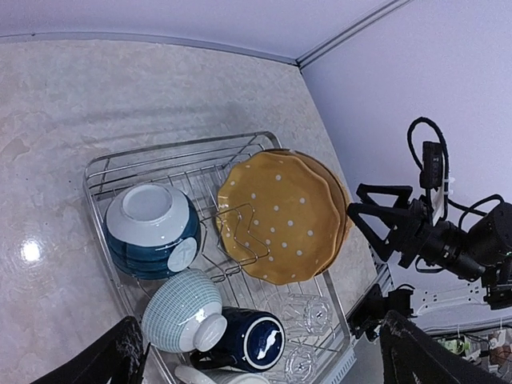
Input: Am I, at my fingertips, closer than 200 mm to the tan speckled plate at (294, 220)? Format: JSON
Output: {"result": false}
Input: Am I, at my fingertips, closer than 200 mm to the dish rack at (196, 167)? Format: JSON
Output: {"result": false}
